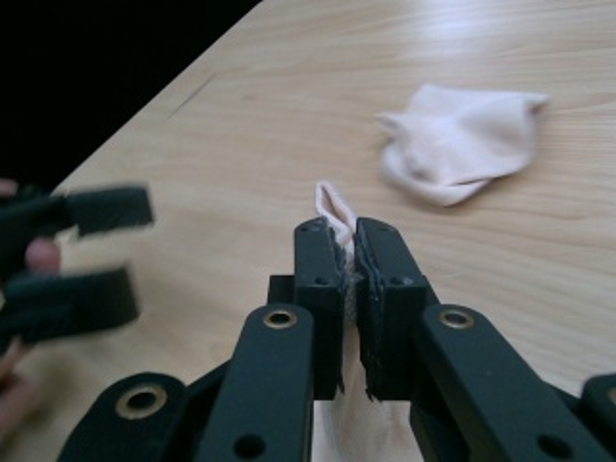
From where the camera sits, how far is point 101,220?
218 mm

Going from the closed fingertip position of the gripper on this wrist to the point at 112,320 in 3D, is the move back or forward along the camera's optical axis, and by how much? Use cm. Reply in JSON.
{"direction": "forward", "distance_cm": 3.1}

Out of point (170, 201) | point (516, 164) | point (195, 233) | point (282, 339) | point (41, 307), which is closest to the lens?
point (282, 339)

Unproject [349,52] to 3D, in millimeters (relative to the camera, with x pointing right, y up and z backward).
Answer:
(39, 169, -396)

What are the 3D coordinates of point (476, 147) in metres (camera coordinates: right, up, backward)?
(0.093, 0.046, -0.230)

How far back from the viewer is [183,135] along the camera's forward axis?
16.23 inches

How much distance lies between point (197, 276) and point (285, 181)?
0.296 feet

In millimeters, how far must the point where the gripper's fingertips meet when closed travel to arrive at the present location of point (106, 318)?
86

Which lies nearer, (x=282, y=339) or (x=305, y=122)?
(x=282, y=339)

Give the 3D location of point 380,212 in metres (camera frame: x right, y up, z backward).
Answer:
(0.042, 0.011, -0.245)

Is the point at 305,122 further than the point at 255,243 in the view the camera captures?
Yes

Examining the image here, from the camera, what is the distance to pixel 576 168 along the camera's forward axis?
0.701ft

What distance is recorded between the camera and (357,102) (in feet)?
1.09

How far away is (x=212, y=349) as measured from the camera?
22.5 cm

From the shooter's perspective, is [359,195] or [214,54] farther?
[214,54]

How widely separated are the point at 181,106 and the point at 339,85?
0.641 feet

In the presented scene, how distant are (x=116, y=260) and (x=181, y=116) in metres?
0.20

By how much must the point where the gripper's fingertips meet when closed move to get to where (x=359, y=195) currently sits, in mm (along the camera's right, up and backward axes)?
(23, 29, -149)

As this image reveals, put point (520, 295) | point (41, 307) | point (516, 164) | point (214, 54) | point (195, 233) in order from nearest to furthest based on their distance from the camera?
point (41, 307)
point (520, 295)
point (516, 164)
point (195, 233)
point (214, 54)

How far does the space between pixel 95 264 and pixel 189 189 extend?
92 mm

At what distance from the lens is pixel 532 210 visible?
0.21 metres

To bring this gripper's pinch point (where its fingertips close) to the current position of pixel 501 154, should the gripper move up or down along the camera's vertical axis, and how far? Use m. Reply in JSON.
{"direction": "up", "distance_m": 0.047}

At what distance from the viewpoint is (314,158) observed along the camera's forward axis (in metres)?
0.30

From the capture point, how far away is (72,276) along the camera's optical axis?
0.461 ft

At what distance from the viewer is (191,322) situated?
0.24 meters

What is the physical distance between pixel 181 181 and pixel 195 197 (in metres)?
0.03

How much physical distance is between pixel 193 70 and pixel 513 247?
460 millimetres
